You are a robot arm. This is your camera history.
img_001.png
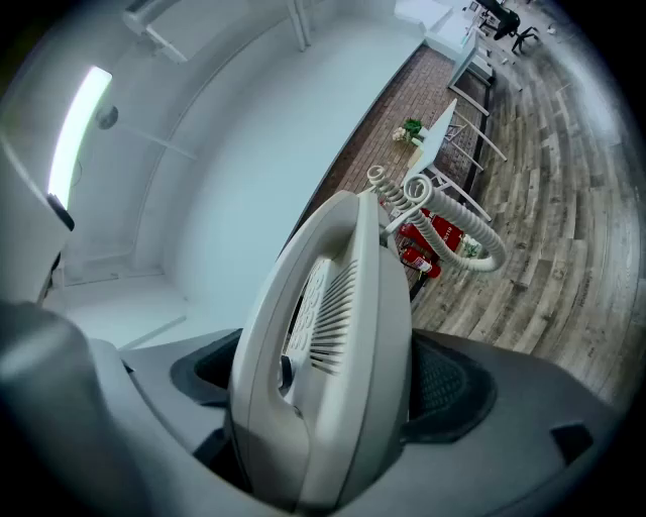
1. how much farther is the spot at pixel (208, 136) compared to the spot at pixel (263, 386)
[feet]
about 4.3ft
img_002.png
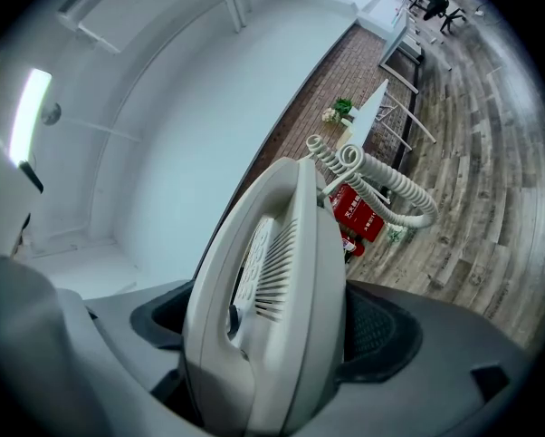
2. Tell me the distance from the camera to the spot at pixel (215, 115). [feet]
about 3.8ft
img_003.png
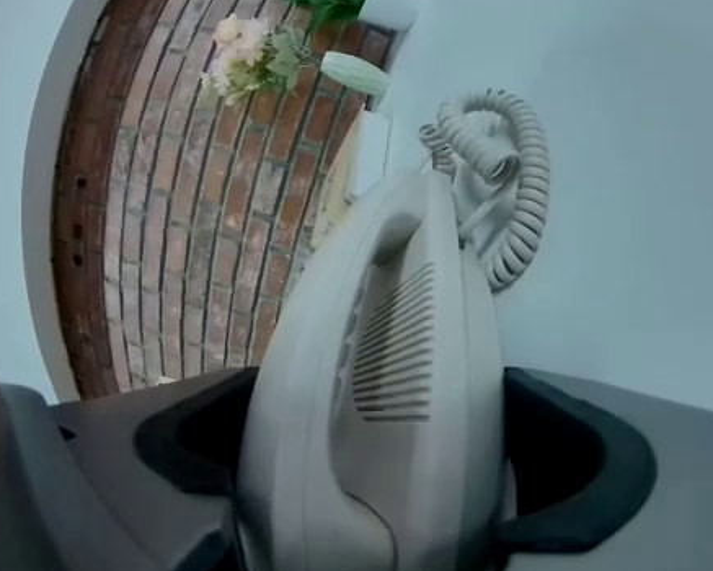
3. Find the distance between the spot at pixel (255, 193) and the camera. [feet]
about 1.6ft
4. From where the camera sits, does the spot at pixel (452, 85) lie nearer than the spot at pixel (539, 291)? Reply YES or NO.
NO
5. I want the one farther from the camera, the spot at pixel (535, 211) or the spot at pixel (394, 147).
the spot at pixel (394, 147)
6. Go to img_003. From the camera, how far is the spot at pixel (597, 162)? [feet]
about 0.2ft
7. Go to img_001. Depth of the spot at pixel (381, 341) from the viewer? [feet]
about 0.2ft
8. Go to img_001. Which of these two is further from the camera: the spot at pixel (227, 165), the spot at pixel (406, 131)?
the spot at pixel (227, 165)
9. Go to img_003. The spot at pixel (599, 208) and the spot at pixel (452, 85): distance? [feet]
about 0.6ft
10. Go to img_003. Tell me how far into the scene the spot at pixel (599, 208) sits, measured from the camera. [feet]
about 0.2ft
